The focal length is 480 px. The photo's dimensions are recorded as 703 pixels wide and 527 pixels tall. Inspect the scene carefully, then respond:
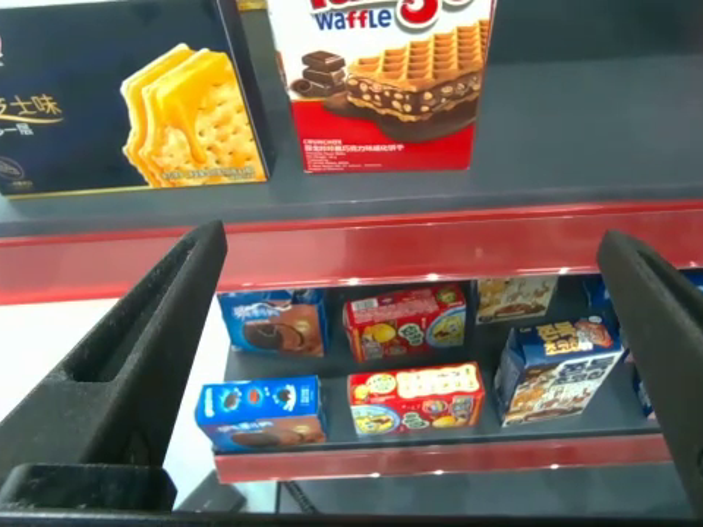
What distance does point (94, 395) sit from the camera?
76 mm

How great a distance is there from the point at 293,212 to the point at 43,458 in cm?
19.7

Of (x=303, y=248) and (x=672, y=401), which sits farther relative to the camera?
(x=303, y=248)

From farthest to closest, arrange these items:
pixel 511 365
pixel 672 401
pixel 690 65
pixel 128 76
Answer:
pixel 511 365 > pixel 690 65 > pixel 128 76 > pixel 672 401

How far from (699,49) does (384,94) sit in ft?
0.851

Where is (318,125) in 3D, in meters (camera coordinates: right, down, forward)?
(-0.016, -0.070, 0.245)

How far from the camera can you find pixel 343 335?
61.7 cm

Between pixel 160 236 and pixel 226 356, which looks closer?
pixel 160 236

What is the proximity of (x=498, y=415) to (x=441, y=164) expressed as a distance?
0.374 m

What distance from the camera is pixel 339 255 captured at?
262 mm

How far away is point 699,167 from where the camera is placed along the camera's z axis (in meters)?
0.250

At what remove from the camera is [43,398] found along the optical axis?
2.97 inches

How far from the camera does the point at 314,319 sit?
0.574 m

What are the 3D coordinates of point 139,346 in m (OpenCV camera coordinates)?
(-0.037, 0.015, 0.085)

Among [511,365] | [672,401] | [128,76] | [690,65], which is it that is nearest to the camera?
[672,401]

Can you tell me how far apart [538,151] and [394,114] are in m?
0.089

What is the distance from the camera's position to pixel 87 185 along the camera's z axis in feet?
0.882

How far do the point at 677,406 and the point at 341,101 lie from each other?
0.194 m

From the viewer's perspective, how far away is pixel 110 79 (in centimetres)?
22.5

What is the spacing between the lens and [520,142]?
0.897ft

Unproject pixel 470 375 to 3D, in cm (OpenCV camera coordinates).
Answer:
(12.6, 11.9, 49.9)

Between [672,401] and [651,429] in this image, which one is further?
[651,429]

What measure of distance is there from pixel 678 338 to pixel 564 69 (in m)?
0.285
